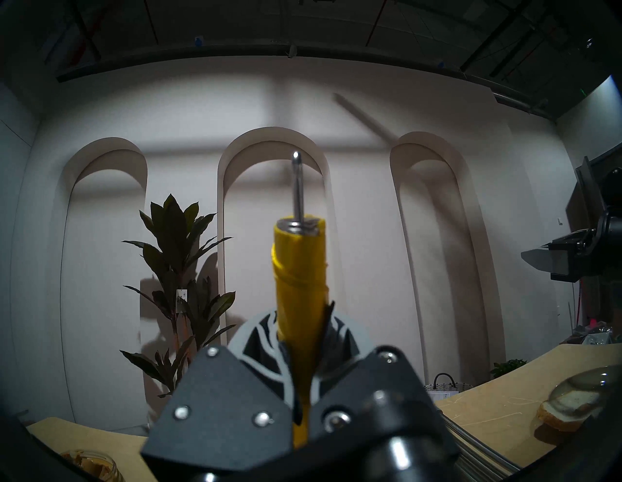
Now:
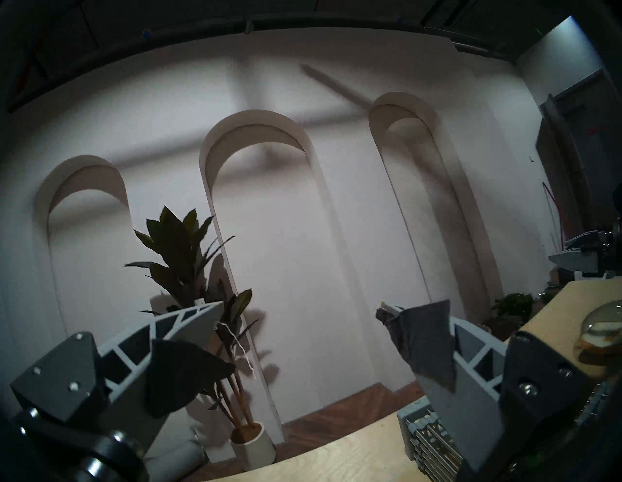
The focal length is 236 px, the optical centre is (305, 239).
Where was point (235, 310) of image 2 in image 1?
[215, 309]
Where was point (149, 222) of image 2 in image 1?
[153, 205]
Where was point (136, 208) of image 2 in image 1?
[151, 194]
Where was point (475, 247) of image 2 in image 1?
[484, 303]
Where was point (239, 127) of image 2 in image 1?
[265, 142]
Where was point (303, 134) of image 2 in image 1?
[323, 158]
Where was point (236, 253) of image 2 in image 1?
[233, 257]
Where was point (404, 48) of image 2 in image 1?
[440, 91]
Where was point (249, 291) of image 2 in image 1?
[233, 294]
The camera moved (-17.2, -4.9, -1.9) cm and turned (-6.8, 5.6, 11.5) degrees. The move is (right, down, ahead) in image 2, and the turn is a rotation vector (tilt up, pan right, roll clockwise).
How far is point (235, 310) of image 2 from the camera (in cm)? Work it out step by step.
Match in image 1: (215, 309)
Lens distortion: small
With the camera's turn undone = (215, 309) rotated by (6.8, -5.6, -11.5) degrees = (204, 300)
Disparity in x = 204 - 235 = -31 px
Pixels from centre = 204 - 305 = -101 px
Depth = (focal length * move right - pixels from centre * move ahead) / disparity = (236 * (-17.2) - (-101) * (-1.9)) / (-31) = (-4059.2 - 191.9) / (-31) = -4251.1 / (-31) = 137.1 cm
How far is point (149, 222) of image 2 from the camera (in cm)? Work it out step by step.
Match in image 1: (153, 205)
Lens distortion: too large to triangulate
Depth ≈ 104.6 cm
